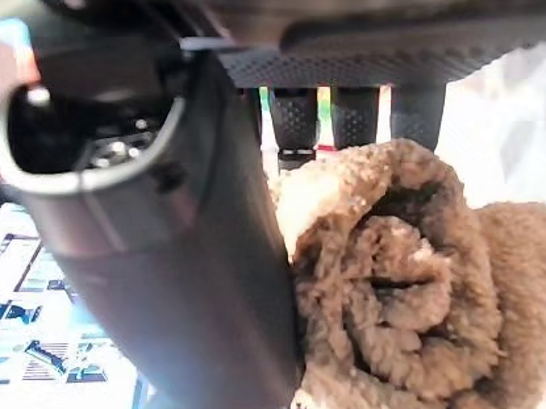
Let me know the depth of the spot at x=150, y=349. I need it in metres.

Approximately 0.075 m

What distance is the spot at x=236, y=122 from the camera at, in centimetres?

Approximately 6.3 cm

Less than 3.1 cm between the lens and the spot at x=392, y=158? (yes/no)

No

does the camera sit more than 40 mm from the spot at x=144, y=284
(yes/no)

Yes

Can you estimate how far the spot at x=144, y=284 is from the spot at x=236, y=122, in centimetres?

Approximately 2.9 cm

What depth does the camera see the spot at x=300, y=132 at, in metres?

Approximately 0.136 m

